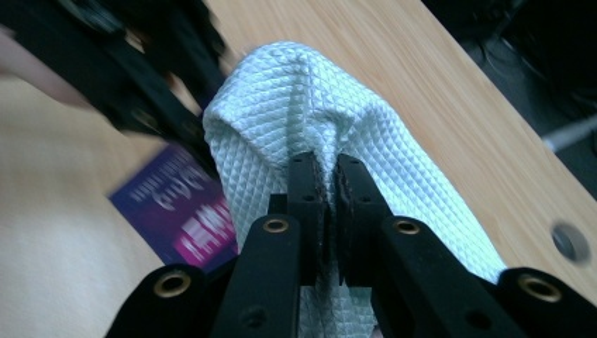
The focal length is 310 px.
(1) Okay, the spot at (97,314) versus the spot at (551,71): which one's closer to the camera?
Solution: the spot at (97,314)
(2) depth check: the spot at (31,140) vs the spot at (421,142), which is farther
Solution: the spot at (421,142)
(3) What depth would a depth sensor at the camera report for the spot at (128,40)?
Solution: 12.3 cm
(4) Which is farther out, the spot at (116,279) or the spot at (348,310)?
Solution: the spot at (116,279)
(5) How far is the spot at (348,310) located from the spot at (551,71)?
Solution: 186.4 cm
